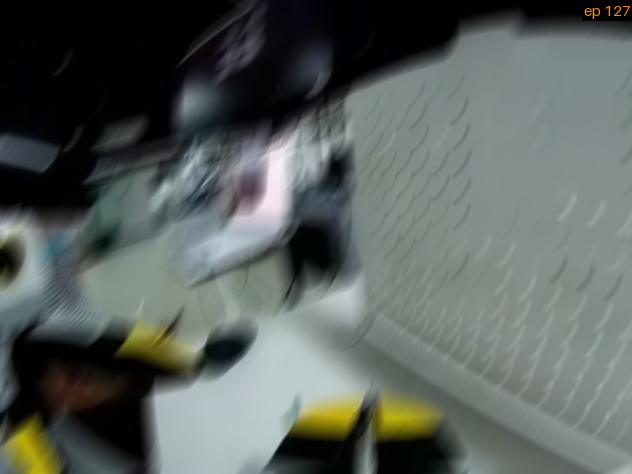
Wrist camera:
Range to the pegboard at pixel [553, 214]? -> 15.0 centimetres
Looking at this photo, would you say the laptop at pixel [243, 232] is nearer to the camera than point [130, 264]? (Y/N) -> Y
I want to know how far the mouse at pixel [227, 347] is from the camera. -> 38.9 centimetres
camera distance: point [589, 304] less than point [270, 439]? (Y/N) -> Y
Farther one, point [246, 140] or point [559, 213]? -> Point [246, 140]
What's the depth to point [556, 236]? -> 15.0 centimetres
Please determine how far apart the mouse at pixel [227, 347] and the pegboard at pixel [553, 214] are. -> 44.5 centimetres
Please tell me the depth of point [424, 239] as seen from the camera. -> 28.7 centimetres
